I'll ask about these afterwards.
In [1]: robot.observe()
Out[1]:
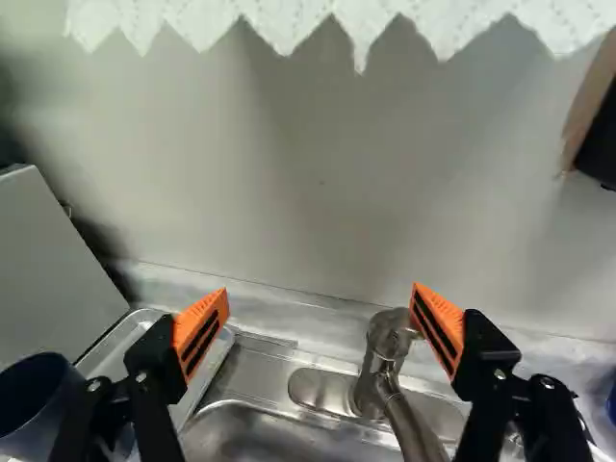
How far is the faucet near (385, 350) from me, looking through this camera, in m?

0.245 m

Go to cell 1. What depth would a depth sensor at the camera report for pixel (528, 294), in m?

0.309 m

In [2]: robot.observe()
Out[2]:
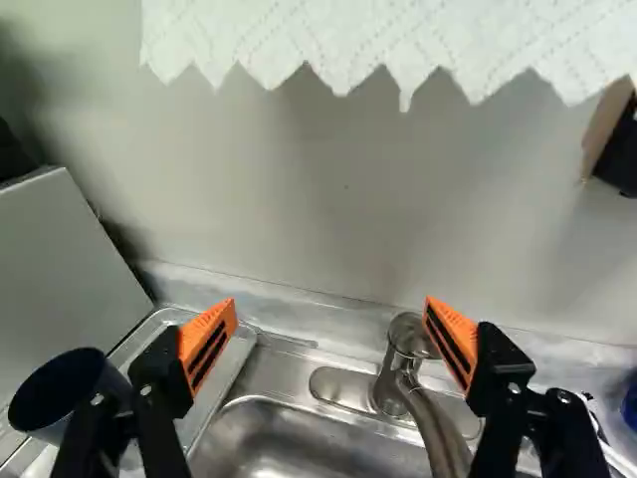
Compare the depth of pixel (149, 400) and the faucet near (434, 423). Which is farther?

the faucet near (434, 423)

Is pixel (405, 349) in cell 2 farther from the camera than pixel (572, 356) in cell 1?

no

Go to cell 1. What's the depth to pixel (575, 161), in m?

0.209 m

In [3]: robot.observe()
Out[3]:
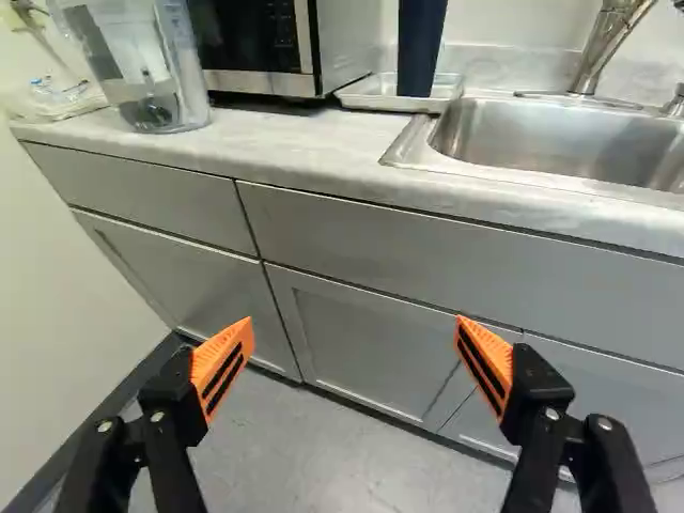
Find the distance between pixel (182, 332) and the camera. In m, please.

0.969 m

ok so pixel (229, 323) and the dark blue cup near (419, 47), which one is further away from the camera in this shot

pixel (229, 323)

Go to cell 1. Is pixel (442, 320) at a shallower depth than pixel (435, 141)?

yes

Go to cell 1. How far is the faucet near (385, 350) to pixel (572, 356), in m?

0.303 m

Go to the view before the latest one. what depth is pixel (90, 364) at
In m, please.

0.272 m

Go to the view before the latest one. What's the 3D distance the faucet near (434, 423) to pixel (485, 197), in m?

0.236 m

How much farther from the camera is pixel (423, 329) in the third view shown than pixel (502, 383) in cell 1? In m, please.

0.364 m

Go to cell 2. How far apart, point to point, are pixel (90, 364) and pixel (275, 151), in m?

0.337 m

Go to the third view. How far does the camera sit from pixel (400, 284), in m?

0.420 m

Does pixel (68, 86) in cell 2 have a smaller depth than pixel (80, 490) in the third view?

no

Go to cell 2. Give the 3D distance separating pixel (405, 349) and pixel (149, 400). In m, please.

0.239 m

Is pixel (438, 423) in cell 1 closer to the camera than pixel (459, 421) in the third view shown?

yes

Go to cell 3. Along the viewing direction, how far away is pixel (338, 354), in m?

0.638 m

